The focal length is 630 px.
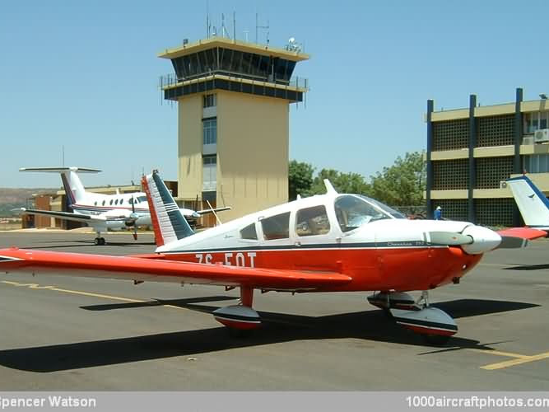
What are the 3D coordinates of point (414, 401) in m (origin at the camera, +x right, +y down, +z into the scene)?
(1.29, 1.80, 5.84)

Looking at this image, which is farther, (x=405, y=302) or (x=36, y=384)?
(x=405, y=302)

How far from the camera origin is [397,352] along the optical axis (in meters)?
8.10

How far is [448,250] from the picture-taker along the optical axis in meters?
8.28

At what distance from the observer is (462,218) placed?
60.1 metres

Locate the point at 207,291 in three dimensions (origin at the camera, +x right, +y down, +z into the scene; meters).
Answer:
(-1.61, 2.05, 15.16)

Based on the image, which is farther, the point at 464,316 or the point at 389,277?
the point at 464,316

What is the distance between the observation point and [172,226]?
12625mm

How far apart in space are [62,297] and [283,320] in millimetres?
5856

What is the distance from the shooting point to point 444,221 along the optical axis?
8.79 metres

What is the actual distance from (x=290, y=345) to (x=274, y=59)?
59.3 metres

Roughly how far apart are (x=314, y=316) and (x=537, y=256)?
18237 mm

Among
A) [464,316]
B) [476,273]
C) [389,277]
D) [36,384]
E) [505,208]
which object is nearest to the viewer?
[36,384]

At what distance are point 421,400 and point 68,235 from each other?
53.0m

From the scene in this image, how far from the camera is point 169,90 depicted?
66.7 m

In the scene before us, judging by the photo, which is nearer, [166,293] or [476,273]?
[166,293]

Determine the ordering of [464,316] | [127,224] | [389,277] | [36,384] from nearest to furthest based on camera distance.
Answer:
[36,384]
[389,277]
[464,316]
[127,224]

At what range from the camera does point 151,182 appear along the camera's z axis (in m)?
13.1

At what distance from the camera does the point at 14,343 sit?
883cm

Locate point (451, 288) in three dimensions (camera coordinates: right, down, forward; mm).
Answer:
(4355, 2037, 15607)

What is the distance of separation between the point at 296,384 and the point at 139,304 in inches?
278

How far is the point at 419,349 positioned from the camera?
825 centimetres

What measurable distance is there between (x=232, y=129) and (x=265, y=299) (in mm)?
51028
